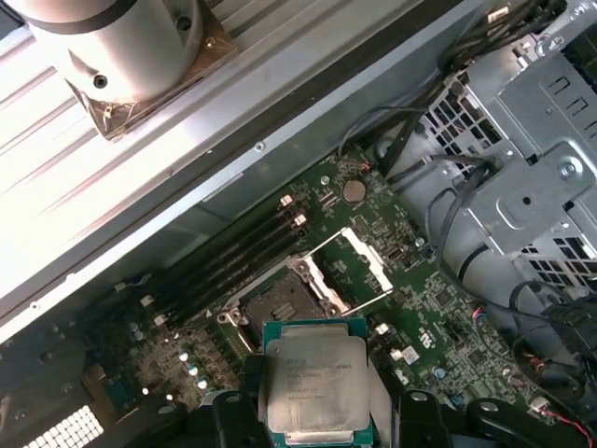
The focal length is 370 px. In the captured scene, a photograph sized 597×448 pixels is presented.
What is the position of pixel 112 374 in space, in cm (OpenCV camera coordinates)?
(-16.2, 12.9, 32.3)

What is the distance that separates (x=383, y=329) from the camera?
30.6 cm

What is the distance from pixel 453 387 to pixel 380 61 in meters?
0.276

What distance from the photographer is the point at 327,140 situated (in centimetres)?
29.8

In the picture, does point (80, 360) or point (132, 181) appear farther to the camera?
point (132, 181)

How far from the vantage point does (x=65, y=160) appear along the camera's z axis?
1.207ft

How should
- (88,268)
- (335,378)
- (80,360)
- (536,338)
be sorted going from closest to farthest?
1. (335,378)
2. (88,268)
3. (80,360)
4. (536,338)

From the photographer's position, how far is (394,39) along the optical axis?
18.8 cm

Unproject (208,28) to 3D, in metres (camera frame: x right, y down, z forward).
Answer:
(-0.086, -0.195, 0.360)

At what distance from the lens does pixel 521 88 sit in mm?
254

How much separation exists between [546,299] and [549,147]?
15.9cm

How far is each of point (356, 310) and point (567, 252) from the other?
167 millimetres

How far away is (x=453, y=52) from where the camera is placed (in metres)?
0.269

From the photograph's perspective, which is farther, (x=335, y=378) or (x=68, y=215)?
(x=68, y=215)

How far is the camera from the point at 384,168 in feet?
1.132

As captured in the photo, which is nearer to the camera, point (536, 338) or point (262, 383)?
point (262, 383)

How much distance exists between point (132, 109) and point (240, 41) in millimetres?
126

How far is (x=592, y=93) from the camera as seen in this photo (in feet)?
0.830

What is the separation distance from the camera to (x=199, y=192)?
7.32 inches

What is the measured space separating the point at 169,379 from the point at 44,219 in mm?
202

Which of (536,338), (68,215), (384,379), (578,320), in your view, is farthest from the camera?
(68,215)

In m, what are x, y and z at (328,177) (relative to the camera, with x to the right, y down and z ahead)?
(0.029, -0.045, 0.334)

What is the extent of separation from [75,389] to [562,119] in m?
0.397
